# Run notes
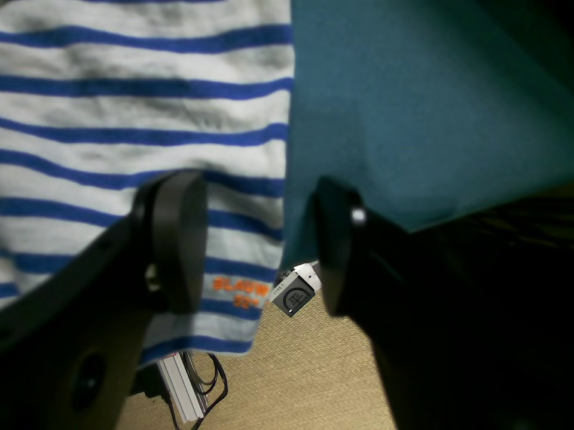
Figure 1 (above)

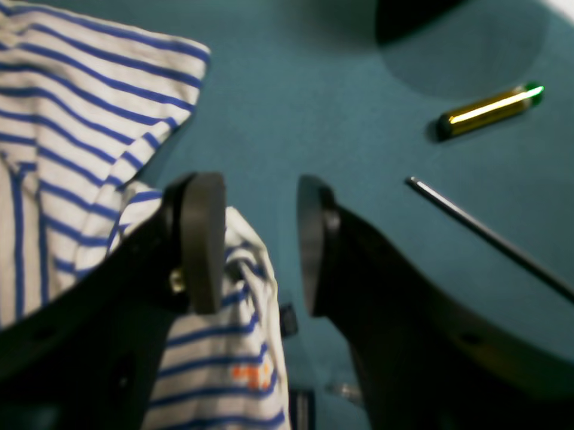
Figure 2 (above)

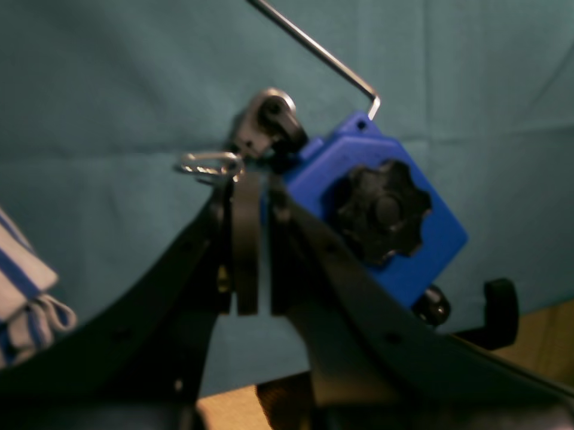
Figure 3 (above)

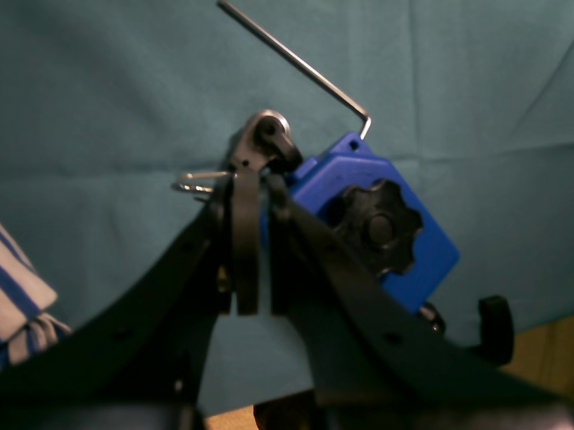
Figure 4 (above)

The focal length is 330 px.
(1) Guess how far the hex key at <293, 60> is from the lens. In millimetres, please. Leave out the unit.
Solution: 242
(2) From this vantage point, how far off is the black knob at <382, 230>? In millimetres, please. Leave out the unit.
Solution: 201
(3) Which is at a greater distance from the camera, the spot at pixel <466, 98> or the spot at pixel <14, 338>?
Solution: spot at pixel <466, 98>
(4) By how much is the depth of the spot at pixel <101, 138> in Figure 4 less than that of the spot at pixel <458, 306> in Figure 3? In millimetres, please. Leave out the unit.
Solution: 110
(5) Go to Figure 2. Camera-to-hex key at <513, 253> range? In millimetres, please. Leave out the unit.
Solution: 199
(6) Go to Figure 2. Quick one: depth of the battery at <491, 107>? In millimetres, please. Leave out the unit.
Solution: 191
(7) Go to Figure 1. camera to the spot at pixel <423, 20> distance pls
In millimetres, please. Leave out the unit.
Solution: 117
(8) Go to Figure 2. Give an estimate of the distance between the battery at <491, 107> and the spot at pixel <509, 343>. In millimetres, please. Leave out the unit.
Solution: 175
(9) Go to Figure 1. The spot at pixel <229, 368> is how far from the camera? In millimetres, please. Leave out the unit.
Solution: 888
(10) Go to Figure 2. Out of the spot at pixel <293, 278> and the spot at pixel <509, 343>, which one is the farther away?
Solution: spot at pixel <293, 278>
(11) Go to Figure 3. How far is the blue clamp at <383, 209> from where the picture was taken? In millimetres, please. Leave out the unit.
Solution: 194
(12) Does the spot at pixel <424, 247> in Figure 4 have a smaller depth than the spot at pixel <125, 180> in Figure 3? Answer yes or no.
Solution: No.
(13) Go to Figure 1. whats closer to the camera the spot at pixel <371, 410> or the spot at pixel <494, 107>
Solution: spot at pixel <494, 107>
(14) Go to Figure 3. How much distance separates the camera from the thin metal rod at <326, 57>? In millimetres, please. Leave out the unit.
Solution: 242
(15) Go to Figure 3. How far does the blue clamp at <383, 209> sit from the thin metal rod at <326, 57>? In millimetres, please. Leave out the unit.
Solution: 125
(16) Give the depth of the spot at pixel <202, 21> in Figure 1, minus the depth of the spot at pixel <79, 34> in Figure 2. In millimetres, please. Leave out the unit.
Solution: -102
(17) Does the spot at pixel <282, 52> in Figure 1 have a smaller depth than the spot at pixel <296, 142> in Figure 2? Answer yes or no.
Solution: Yes.
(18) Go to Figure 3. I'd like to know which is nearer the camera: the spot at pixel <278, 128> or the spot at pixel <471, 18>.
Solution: spot at pixel <278, 128>
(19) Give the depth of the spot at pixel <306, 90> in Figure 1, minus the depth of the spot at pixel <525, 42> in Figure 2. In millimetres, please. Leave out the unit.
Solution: -85
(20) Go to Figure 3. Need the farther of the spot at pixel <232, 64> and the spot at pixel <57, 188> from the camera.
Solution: spot at pixel <232, 64>
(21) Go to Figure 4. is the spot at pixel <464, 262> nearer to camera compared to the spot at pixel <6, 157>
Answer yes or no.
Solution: No.
